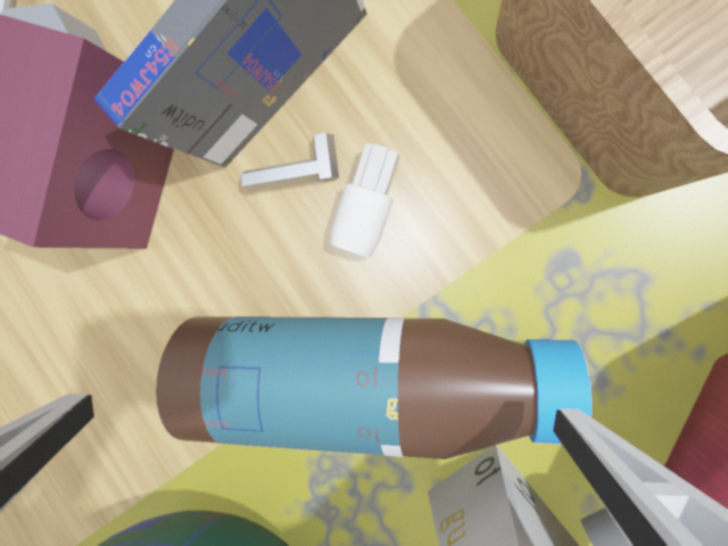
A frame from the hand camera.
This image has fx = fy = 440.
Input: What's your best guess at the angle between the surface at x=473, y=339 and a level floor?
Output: 67 degrees
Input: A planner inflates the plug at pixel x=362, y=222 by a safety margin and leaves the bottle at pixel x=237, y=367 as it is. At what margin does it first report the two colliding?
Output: 21 mm
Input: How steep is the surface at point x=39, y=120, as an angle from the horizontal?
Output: 0 degrees
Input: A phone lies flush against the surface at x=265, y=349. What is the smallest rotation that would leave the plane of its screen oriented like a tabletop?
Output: 41 degrees
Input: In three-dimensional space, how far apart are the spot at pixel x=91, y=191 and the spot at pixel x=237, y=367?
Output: 93 mm
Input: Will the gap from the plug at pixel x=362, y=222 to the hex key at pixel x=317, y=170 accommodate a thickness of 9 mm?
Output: no
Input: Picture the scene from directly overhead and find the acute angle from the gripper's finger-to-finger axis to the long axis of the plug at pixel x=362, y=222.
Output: 74 degrees
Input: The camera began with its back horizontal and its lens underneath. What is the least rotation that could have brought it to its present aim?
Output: 12 degrees
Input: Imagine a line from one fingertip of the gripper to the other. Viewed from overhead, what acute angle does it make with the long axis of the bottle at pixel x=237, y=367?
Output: 3 degrees
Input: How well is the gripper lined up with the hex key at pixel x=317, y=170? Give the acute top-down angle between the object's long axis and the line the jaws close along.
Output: 9 degrees
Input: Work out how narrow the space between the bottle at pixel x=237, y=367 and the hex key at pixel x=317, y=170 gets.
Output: 47 mm
